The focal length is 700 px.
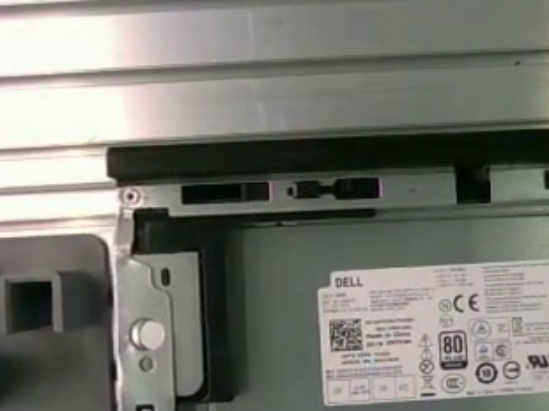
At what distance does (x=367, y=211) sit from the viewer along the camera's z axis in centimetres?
21.5

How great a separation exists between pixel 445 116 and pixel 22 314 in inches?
9.55

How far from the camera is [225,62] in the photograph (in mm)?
390

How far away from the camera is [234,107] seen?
38.8 cm

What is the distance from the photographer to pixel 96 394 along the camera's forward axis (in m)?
0.372

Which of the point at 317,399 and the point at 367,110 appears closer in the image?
the point at 317,399

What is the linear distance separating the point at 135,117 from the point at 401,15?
0.512 feet

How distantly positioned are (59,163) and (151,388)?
213 mm

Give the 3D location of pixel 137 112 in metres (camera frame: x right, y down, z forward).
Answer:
(-0.074, -0.050, 0.390)

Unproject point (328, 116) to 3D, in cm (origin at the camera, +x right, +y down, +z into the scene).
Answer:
(3.0, -4.8, 38.5)

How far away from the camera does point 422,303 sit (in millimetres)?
219

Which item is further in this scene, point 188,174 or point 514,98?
point 514,98

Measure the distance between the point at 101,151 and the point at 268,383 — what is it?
21.1cm

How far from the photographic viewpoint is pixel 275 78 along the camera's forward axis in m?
0.388

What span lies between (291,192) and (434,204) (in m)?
0.044

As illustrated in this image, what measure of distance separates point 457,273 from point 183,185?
0.090 meters

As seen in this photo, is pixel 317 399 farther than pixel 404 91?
No

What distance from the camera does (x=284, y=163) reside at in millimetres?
213

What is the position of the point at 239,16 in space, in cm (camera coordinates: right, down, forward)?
(-1.8, -10.3, 39.2)

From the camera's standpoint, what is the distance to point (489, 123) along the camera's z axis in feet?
1.249

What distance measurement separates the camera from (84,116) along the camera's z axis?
0.391m
